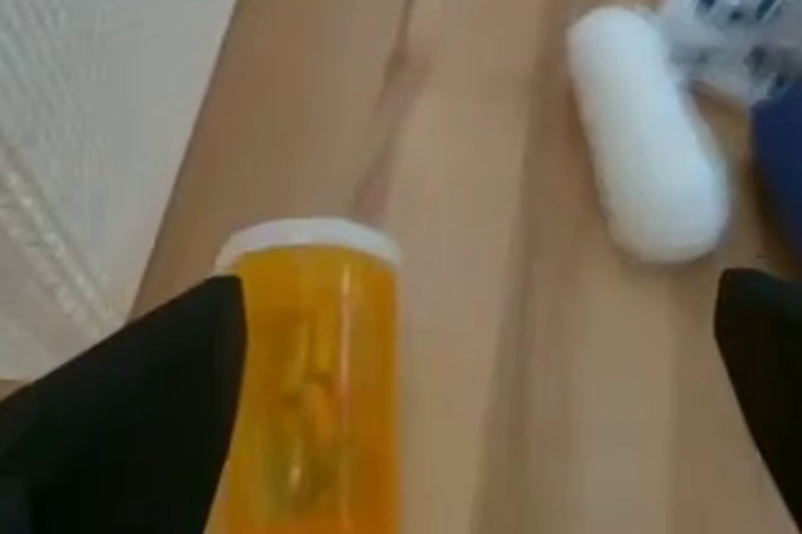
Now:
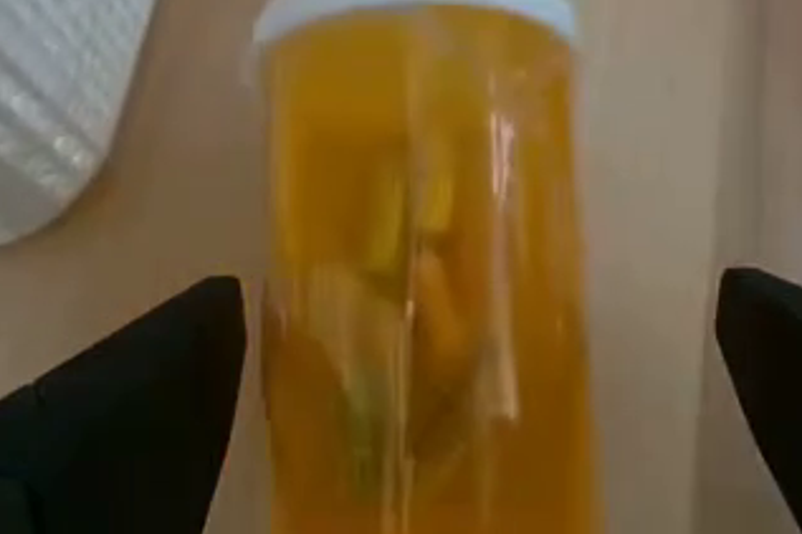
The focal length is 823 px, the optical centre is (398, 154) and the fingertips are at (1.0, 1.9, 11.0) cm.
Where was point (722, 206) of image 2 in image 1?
[499, 356]
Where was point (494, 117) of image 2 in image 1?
[338, 304]
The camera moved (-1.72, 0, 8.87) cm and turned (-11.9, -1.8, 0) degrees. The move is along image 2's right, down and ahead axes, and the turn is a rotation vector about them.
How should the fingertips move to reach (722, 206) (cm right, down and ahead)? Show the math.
Same point in image 1: (499, 356)
Lens distortion: small
Corrected for the turn = (499, 356) rotated by (11.9, 1.8, 0) degrees = (522, 182)
Parallax in x = 522 - 722 = -200 px
Pixels from centre = 522 - 398 = 124 px
Depth = (focal length · move right - pixels from centre · move ahead) / parallax = (823 · (-1.72) - 124 · 8.87) / (-200) = (-1415.56 - 1099.88) / (-200) = -2515.44 / (-200) = 12.6 cm
Right of the camera = (x - centre x) · depth / focal length = (722 - 398) · 12.6 / 823 = 5.0 cm
Down from the camera = (y - centre y) · depth / focal length = (206 - 154) · 12.6 / 823 = 0.8 cm
From the fingertips = (right, down, depth) - fingertips = (5.0, 0.8, 12.6) - (1.0, 1.9, 11.0) = (4.0, -1.1, 1.6) cm
Between the fingers? no
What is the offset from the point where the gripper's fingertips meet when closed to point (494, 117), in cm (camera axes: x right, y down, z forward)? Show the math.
Same point in image 1: (338, 304)
Lens distortion: small
Corrected for the turn = (338, 304) rotated by (11.9, 1.8, 0) degrees = (365, 131)
Parallax in x = 365 - 494 = -129 px
Pixels from centre = 365 - 398 = -33 px
Depth = (focal length · move right - pixels from centre · move ahead) / parallax = (823 · (-1.72) - (-33) · 8.87) / (-129) = (-1415.56 - (-292.71)) / (-129) = -1122.85 / (-129) = 8.7 cm
Right of the camera = (x - centre x) · depth / focal length = (494 - 398) · 8.7 / 823 = 1.0 cm
Down from the camera = (y - centre y) · depth / focal length = (117 - 154) · 8.7 / 823 = -0.4 cm
From the fingertips = (right, down, depth) - fingertips = (1.0, -0.4, 8.7) - (1.0, 1.9, 11.0) = (0.0, -2.3, -2.3) cm
Between the fingers? no
